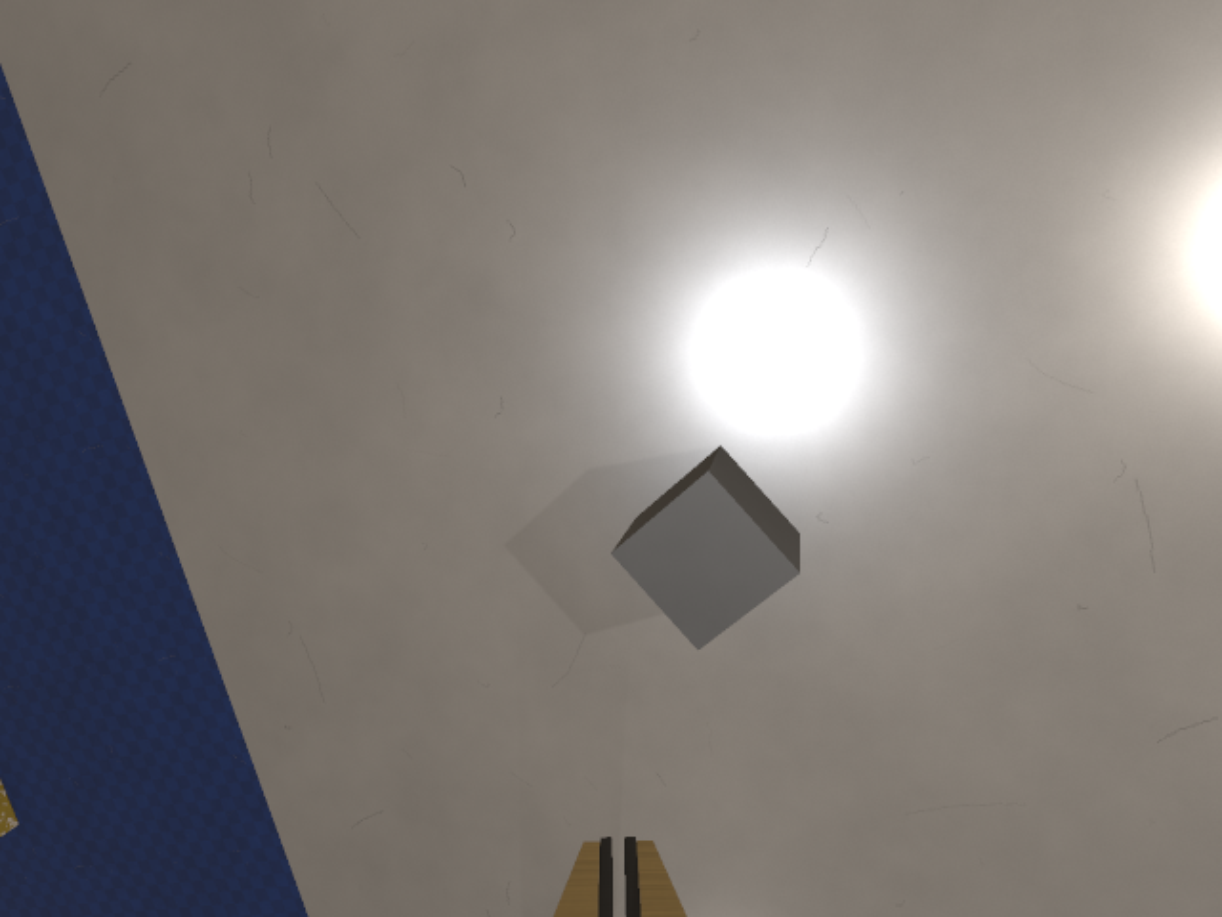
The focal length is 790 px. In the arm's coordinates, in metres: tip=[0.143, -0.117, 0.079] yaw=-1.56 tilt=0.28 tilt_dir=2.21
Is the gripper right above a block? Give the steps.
Block: pixel (711, 549)
Where the gripper would land: (713, 556)
Gap right in the picture ≈ -0.001 m
Gap up in the picture ≈ 0.002 m
Picture right, in the arm's axes = (cos(yaw), sin(yaw)) = (cos(-1.56), sin(-1.56)) = (0.011, -1.000)
Picture up, in the arm's axes = (-sin(yaw), cos(yaw)) = (1.000, 0.011)
Move = gap right × picture right + gap up × picture up = -0.001 × (0.011, -1.000) + 0.002 × (1.000, 0.011) = (0.002, 0.001) m
Goal = tip + move = (0.143, -0.117) + (0.002, 0.001) = (0.145, -0.116) m
Length of the move = √(0.002² + 0.001²) = 0.002 m
Lined up (within 0.02 m)? 0.002 < 0.02, so yes
